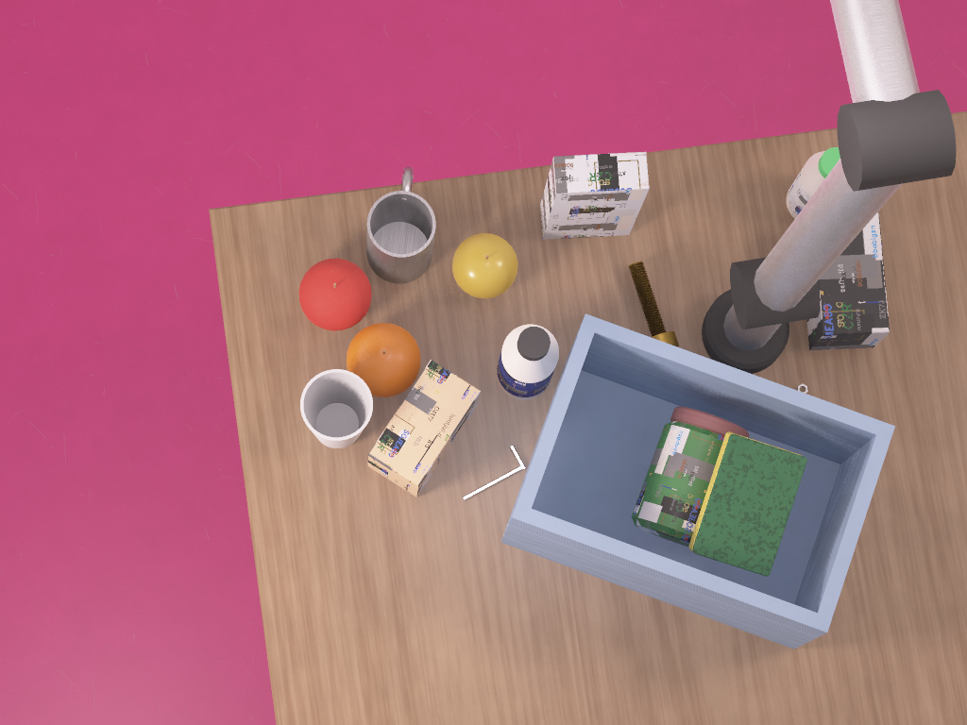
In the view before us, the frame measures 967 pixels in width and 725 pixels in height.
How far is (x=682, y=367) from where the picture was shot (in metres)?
2.238

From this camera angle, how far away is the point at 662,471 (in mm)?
2252

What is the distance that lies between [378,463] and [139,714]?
100.5 centimetres

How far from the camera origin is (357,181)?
10.952ft

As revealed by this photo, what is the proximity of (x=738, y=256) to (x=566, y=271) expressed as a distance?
173mm

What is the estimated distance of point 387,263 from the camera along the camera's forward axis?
233.3cm

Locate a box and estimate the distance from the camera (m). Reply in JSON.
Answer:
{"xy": [853, 296], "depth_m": 2.348}

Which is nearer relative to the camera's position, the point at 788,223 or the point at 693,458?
the point at 693,458

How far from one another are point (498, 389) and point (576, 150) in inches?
40.71

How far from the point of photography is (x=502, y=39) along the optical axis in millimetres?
3390

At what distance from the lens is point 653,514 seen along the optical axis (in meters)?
2.242

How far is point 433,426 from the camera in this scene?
90.58 inches

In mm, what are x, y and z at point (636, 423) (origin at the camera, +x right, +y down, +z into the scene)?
(149, 59, 2383)

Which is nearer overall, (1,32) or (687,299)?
(687,299)

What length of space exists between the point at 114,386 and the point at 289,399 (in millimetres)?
941

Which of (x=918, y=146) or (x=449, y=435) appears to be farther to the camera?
(x=449, y=435)

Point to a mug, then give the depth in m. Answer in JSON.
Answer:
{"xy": [400, 234], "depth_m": 2.408}

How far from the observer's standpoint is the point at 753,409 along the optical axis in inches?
90.35

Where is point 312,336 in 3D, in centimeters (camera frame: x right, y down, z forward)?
(-16.7, -2.5, 238.7)
